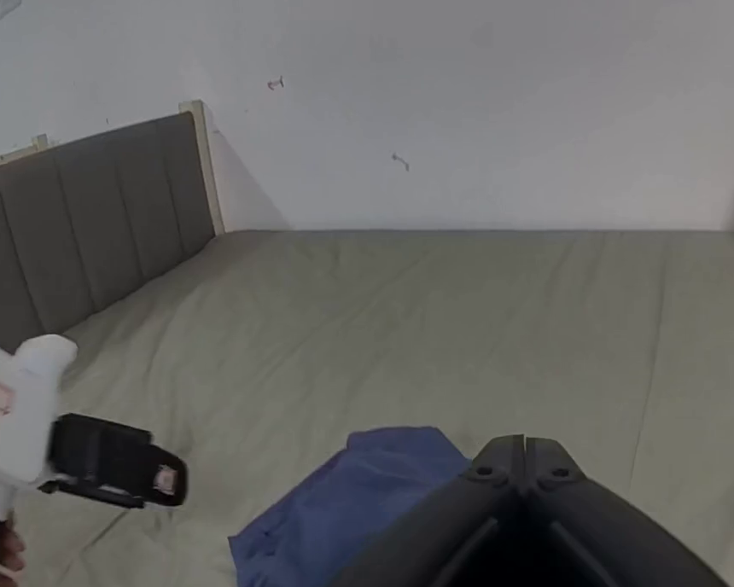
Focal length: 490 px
**The spot at (195, 55) — depth, in mm? Number only.**
1261

**Could you work out the distance between the spot at (195, 55) and the spot at (206, 27), in mm? Number only.**
85

**Is the camera closer to the spot at (241, 113) than to the spot at (690, 423)?**
No.

